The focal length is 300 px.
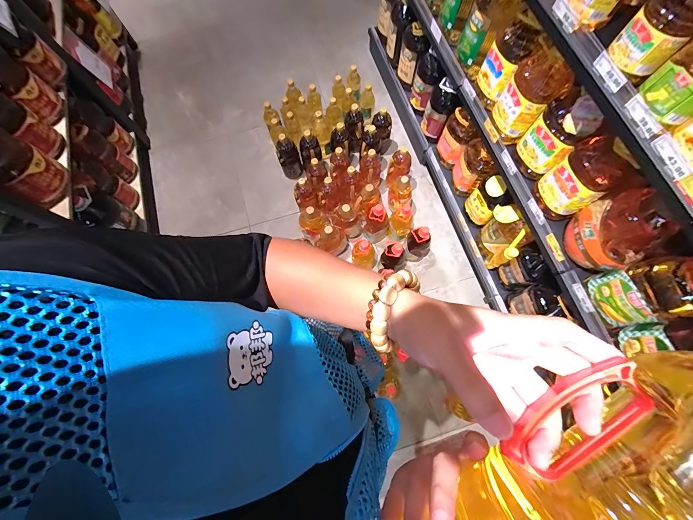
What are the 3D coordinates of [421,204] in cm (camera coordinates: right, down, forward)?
(41.6, -30.6, 166.1)

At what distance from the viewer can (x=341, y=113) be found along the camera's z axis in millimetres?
1636

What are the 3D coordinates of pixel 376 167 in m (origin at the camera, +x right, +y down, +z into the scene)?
(0.151, -0.464, 1.498)

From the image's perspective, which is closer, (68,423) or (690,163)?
(68,423)

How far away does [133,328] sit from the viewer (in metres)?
0.184

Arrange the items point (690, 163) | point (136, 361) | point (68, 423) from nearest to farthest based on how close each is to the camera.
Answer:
point (68, 423), point (136, 361), point (690, 163)

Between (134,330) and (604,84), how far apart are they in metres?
1.007

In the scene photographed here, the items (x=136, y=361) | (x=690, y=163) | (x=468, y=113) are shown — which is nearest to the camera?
(x=136, y=361)

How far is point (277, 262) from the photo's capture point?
0.342 meters

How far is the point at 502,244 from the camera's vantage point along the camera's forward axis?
1219 mm

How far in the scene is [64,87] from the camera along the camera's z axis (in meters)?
1.219

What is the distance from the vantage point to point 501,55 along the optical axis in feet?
3.336

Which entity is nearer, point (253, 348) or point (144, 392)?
point (144, 392)

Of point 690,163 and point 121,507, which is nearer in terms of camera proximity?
point 121,507

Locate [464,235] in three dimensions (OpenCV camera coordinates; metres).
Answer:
(0.581, -0.118, 1.472)

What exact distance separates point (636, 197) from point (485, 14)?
0.828m

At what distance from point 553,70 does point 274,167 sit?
1.335 meters

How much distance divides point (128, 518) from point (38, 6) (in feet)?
5.886

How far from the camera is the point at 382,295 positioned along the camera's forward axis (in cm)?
25.4

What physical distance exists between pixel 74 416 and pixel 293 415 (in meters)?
0.172

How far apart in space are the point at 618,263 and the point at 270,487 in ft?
3.435

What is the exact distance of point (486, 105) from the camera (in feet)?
3.848

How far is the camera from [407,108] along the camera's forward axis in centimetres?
172.4
